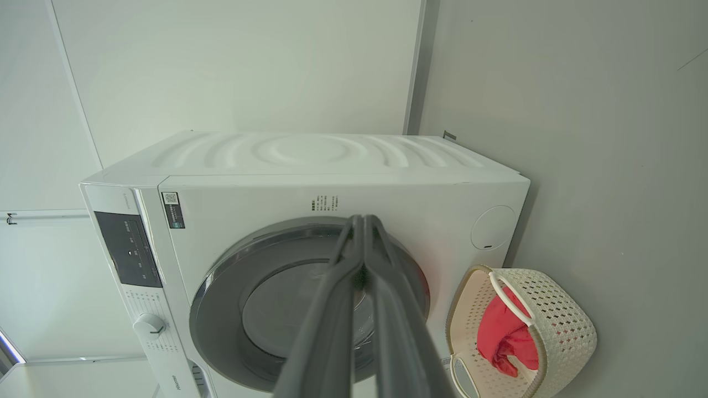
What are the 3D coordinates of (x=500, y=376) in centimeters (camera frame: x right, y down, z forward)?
(30.3, 36.0, 54.1)

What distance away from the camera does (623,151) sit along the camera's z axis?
35.0cm

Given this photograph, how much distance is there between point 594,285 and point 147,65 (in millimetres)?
1174

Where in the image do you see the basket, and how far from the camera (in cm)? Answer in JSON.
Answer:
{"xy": [563, 326], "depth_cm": 37.9}

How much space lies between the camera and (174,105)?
2.791 ft

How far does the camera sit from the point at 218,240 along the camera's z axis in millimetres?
400

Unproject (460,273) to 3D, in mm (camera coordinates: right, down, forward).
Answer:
(219, 151, 547)

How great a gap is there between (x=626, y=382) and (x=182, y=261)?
2.150ft

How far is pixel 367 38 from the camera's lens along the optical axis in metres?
0.854

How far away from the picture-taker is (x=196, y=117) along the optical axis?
34.49 inches

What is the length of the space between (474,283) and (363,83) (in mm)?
695

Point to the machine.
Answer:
[310,160]

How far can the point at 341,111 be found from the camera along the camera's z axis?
0.936 metres

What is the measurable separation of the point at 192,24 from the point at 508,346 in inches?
42.86

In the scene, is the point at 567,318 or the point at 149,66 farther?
the point at 149,66

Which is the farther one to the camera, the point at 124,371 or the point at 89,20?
the point at 124,371

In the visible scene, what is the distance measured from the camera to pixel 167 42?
0.774m

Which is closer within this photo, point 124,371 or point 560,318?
point 560,318

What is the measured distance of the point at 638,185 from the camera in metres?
0.336
